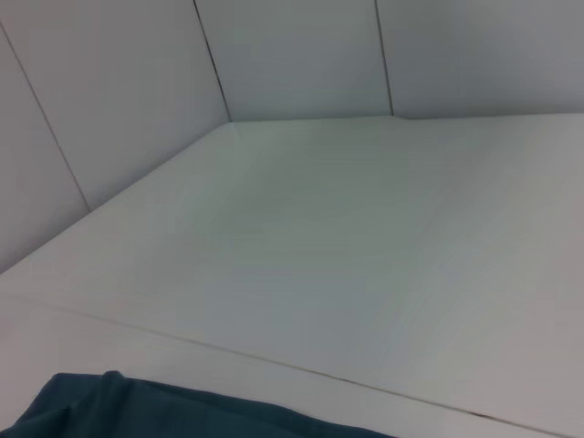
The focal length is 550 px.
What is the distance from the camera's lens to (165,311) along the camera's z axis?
637mm

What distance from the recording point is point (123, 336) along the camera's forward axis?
616 millimetres

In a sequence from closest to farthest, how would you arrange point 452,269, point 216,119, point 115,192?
point 452,269
point 115,192
point 216,119

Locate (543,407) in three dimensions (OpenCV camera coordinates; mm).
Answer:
(177, 134, 402)

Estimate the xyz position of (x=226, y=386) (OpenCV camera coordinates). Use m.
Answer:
(-0.064, 0.150, 0.502)

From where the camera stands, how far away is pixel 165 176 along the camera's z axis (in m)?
1.032

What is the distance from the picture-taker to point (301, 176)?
0.873 meters

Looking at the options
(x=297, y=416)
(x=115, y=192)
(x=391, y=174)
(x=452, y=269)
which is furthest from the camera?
(x=115, y=192)

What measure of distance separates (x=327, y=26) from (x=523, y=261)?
59.5cm

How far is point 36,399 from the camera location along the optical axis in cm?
54.9

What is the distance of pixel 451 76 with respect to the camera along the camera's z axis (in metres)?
0.894

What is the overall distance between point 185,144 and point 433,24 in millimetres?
549

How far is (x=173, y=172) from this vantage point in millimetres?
1040

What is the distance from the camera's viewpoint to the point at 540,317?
480 millimetres

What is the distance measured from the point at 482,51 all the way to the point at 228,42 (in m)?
0.515

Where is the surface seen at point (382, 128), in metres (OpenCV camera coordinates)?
(0.150, -0.162, 0.966)

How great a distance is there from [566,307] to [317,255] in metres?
0.274

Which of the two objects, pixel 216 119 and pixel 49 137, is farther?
pixel 216 119

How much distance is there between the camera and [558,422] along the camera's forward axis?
0.388m

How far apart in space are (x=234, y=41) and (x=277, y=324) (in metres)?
0.732

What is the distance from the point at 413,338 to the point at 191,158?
2.307 feet

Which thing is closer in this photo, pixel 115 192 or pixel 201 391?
pixel 201 391

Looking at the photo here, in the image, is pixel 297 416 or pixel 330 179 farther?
pixel 330 179
